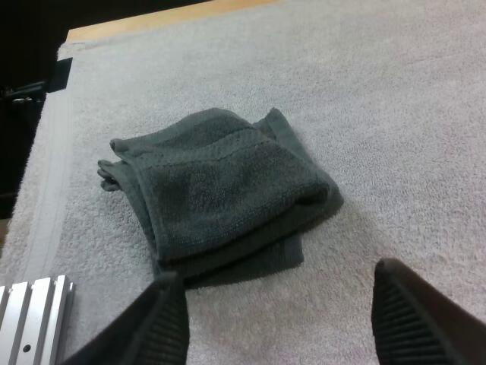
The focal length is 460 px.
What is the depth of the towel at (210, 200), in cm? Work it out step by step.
Actual size ≈ 14.1 cm
Endpoints: (141, 223), (316, 166)
Apparent size = √((316 − 141)² + (223 − 166)²) = 184 px
Depth = focal length × actual size ÷ apparent size = 460 × 14.1 ÷ 184 = 35.2 cm
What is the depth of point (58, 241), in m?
0.40
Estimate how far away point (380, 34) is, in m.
0.52
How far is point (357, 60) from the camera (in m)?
0.50
